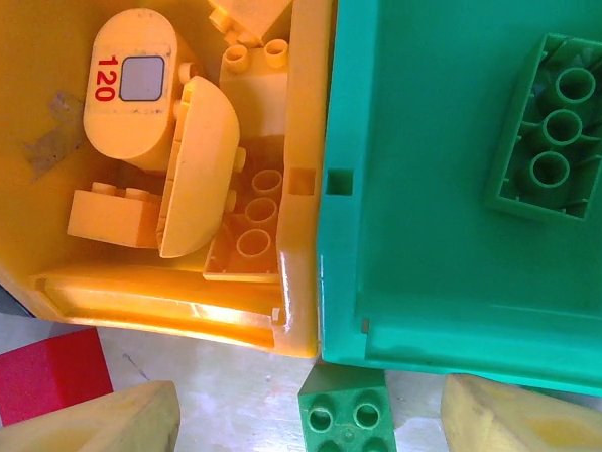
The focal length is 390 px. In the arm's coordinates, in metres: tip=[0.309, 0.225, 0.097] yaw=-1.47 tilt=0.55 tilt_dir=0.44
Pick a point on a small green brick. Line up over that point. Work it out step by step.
Small green brick: pixel (347, 433)
Where the gripper would land: (333, 358)
Error right in the image ≈ 0.003 m
Error up in the image ≈ -0.025 m
Image right, in the arm's axes = (cos(yaw), sin(yaw)) = (cos(-1.47), sin(-1.47)) = (0.101, -0.995)
Image up, in the arm's axes = (-sin(yaw), cos(yaw)) = (0.995, 0.101)
Move = error right × image right + error up × image up = 0.003 × (0.101, -0.995) + (-0.025) × (0.995, 0.101) = (-0.025, -0.006) m
New position = tip + move = (0.309, 0.225) + (-0.025, -0.006) = (0.284, 0.219) m
Distance to move = √((-0.025)² + (-0.006)²) = 0.026 m
Lined up already (within 0.02 m)? 0.026 ≥ 0.02, so no
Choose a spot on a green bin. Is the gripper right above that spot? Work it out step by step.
Green bin: pixel (431, 203)
Where the gripper would land: (333, 358)
Error right in the image ≈ 0.038 m
Error up in the image ≈ 0.058 m
Image right, in the arm's axes = (cos(yaw), sin(yaw)) = (cos(-1.47), sin(-1.47)) = (0.101, -0.995)
Image up, in the arm's axes = (-sin(yaw), cos(yaw)) = (0.995, 0.101)
Move = error right × image right + error up × image up = 0.038 × (0.101, -0.995) + 0.058 × (0.995, 0.101) = (0.062, -0.032) m
New position = tip + move = (0.309, 0.225) + (0.062, -0.032) = (0.371, 0.193) m
Distance to move = √(0.062² + (-0.032)²) = 0.070 m
Lined up (within 0.02 m)? 0.070 ≥ 0.02, so no
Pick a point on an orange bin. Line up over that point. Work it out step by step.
Orange bin: pixel (304, 101)
Where the gripper would land: (333, 358)
Error right in the image ≈ -0.001 m
Error up in the image ≈ 0.074 m
Image right, in the arm's axes = (cos(yaw), sin(yaw)) = (cos(-1.47), sin(-1.47)) = (0.101, -0.995)
Image up, in the arm's axes = (-sin(yaw), cos(yaw)) = (0.995, 0.101)
Move = error right × image right + error up × image up = -0.001 × (0.101, -0.995) + 0.074 × (0.995, 0.101) = (0.074, 0.008) m
New position = tip + move = (0.309, 0.225) + (0.074, 0.008) = (0.383, 0.233) m
Distance to move = √(0.074² + 0.008²) = 0.074 m
Lined up already (within 0.02 m)? 0.074 ≥ 0.02, so no
